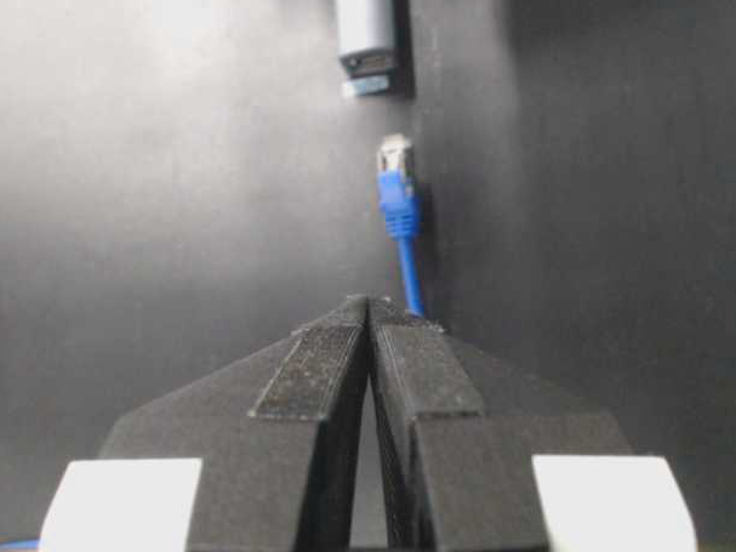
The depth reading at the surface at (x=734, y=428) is 26.0 centimeters.
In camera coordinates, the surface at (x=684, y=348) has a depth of 26.9 centimeters.
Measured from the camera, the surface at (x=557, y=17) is 30.4 centimeters away.
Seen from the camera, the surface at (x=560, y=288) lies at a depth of 28.1 centimeters.
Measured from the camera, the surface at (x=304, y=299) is 29.6 centimeters away.
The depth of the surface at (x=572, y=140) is 29.2 centimeters.
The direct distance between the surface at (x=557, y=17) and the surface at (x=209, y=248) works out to 16.0 centimeters.
